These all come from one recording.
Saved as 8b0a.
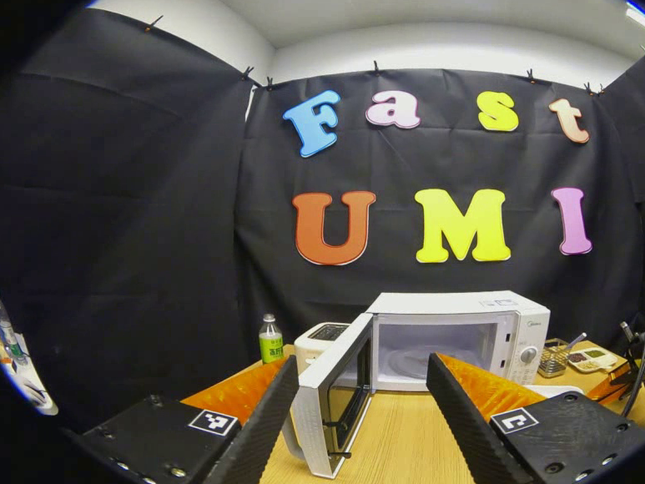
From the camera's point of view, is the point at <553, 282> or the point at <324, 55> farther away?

the point at <324, 55>

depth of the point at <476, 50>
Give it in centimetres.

84.9 cm

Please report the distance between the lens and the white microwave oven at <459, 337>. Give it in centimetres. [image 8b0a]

57.1 cm

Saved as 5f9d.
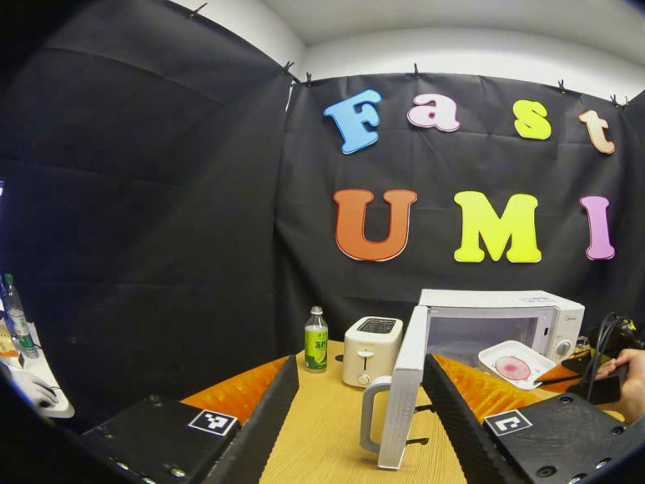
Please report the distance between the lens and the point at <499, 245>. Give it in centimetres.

78.0 cm

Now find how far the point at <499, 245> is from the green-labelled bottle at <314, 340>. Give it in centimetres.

70.5 cm

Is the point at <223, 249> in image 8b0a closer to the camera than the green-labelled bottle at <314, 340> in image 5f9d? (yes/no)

no

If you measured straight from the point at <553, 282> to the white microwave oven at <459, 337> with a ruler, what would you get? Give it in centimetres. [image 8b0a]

46.9 cm

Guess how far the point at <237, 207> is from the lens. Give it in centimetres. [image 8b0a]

99.0 cm

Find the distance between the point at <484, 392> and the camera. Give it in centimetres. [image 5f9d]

8.7 cm

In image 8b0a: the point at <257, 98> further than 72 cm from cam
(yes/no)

yes

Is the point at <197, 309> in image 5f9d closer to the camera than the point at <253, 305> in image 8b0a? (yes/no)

yes

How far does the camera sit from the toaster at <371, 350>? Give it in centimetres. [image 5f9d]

51.8 cm

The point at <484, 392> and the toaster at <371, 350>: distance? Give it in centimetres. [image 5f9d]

47.0 cm

